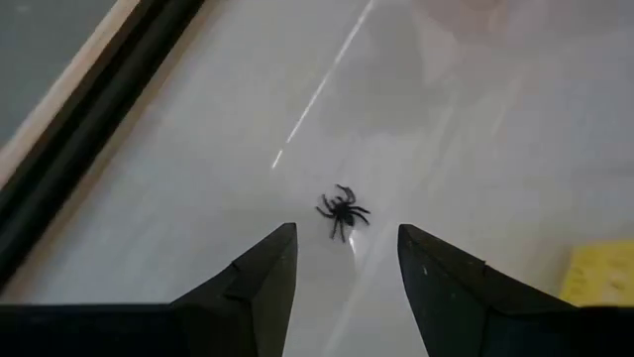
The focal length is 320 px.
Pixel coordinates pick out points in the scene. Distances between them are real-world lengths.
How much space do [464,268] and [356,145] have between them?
0.144m

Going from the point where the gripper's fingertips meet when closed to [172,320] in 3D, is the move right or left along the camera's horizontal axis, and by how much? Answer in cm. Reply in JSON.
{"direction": "left", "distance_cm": 2.6}

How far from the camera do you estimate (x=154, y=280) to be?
17.8 cm

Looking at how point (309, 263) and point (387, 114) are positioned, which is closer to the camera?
point (309, 263)

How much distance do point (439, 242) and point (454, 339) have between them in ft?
0.087

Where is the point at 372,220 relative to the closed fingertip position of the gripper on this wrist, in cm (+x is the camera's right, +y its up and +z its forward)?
(2.4, -0.6, 9.6)

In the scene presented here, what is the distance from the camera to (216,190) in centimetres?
19.0

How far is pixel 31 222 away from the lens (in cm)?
16.5

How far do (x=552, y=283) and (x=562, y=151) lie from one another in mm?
97

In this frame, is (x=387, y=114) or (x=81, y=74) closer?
(x=81, y=74)

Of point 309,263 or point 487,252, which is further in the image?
point 487,252

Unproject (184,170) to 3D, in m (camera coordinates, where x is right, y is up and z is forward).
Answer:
(-0.079, 0.007, 0.188)

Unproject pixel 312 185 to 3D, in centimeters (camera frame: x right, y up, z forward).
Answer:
(-0.5, -0.2, 20.1)

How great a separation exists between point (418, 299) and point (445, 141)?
0.158 metres

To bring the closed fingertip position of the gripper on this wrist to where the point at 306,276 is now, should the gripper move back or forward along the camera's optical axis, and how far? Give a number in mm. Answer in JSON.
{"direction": "forward", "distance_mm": 84}

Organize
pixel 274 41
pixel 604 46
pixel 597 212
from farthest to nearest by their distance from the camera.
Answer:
1. pixel 604 46
2. pixel 597 212
3. pixel 274 41

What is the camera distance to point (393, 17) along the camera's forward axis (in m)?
0.227

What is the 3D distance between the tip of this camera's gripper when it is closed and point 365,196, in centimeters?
9.9

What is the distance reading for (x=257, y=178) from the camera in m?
0.195

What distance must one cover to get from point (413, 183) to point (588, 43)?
0.198 metres

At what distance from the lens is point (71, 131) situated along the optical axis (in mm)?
171

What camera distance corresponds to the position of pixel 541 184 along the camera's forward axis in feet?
0.763

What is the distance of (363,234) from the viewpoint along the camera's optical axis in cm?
20.3

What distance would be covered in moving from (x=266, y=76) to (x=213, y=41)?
0.040 meters

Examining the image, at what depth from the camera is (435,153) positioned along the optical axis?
220mm

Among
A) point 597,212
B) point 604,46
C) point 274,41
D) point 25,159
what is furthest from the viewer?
point 604,46

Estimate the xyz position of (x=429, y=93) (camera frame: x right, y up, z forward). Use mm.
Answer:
(77, 62, 225)
